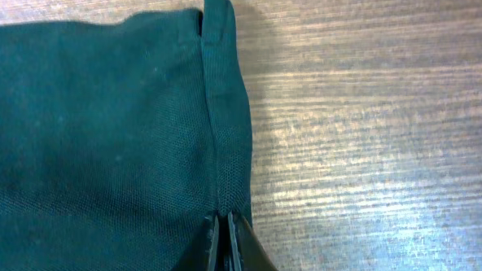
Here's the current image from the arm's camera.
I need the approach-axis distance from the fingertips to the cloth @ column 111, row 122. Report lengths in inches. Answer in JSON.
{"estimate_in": 1.7}
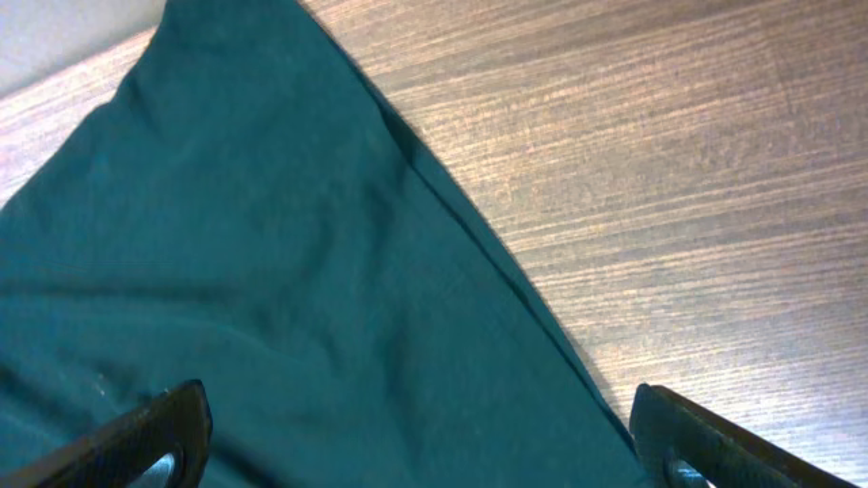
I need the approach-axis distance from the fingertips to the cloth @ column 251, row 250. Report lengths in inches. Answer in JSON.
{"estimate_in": 7.5}
